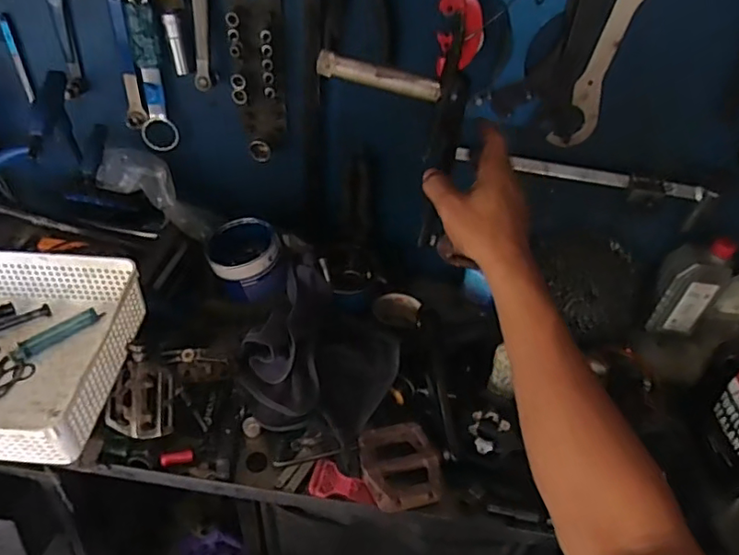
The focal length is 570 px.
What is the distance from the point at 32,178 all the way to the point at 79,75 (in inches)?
8.69

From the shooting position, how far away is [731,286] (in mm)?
878

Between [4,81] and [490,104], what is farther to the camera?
[4,81]

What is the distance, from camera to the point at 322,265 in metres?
0.853

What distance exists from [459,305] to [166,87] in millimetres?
555

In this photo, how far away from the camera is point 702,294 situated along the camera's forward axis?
2.856ft

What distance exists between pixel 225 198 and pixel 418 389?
410 millimetres

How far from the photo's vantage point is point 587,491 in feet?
1.346

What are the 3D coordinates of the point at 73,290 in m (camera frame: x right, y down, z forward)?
(-0.394, 0.017, 0.747)

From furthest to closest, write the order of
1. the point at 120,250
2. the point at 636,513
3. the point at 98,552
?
1. the point at 98,552
2. the point at 120,250
3. the point at 636,513

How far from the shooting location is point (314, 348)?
0.770m

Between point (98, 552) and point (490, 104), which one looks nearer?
point (490, 104)

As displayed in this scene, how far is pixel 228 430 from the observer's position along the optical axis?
71.0 cm

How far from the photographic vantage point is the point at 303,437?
2.406 ft

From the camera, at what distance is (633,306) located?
89.8cm

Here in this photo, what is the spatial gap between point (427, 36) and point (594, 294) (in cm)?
45.1

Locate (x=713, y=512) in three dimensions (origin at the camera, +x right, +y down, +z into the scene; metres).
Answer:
(0.431, 0.293, 0.731)

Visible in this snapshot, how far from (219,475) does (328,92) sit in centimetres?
52.1

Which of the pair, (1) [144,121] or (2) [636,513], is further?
(1) [144,121]

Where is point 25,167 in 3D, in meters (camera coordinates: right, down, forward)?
(-0.565, -0.182, 0.913)

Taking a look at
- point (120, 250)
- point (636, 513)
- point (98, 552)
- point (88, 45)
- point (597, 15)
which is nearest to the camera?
point (636, 513)

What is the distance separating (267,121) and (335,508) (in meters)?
0.531

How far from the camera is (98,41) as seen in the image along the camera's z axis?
0.773m
